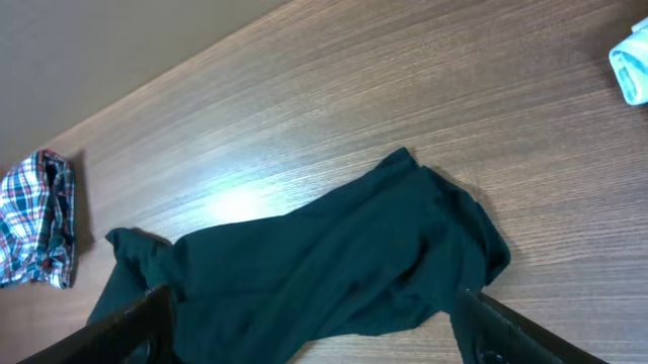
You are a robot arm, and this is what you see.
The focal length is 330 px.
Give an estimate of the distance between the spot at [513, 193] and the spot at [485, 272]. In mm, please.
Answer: ~78 mm.
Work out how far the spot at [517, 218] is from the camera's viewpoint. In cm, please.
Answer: ~30.0 cm.
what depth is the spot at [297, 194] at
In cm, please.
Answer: ~40.6 cm.
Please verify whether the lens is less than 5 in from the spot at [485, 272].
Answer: No.
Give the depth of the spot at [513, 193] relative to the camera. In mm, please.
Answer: ~303 mm.
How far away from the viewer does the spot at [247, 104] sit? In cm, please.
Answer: ~45.8 cm.
